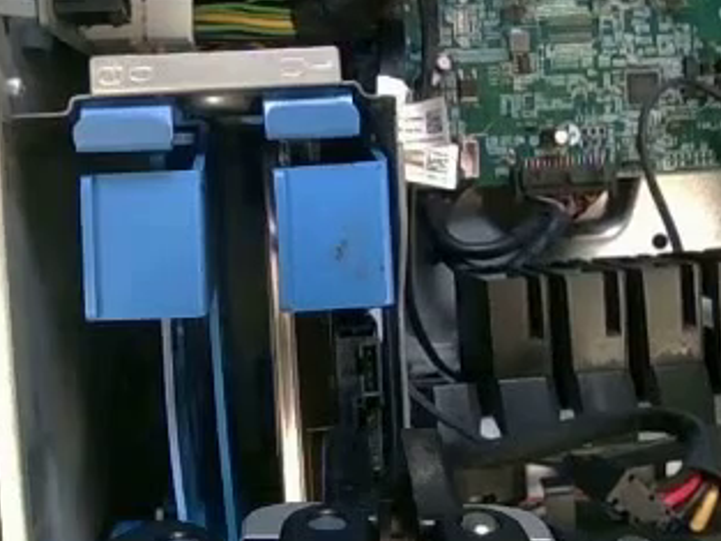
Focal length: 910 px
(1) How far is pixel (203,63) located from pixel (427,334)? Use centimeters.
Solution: Roughly 17.5 centimeters.
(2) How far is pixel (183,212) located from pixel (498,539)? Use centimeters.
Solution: Roughly 8.2 centimeters.
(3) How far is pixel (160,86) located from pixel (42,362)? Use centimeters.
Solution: Roughly 5.9 centimeters.
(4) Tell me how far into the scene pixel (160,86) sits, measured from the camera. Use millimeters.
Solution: It's roughly 158 millimeters from the lens.
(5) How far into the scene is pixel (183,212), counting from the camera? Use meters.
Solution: Around 0.160 meters.
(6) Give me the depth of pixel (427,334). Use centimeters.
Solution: About 31.4 centimeters.
